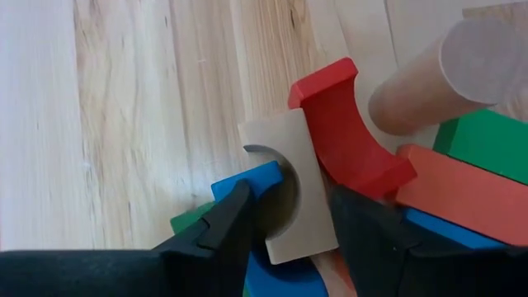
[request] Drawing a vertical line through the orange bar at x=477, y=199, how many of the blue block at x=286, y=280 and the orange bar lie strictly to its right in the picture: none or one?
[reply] none
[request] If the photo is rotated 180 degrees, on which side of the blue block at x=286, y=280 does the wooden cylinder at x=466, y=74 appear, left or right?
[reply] left
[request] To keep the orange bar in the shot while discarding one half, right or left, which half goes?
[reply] left
